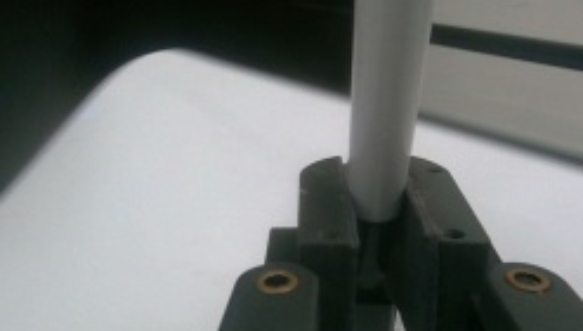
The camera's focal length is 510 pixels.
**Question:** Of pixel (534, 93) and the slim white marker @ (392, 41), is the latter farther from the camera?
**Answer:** No.

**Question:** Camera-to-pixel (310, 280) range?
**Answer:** 7.2 cm.

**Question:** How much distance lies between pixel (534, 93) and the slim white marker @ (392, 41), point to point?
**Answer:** 165.6 cm.

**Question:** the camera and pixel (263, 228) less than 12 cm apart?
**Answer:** No.

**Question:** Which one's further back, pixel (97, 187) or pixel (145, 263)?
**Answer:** Pixel (97, 187).

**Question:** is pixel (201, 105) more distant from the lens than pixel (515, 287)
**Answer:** Yes.

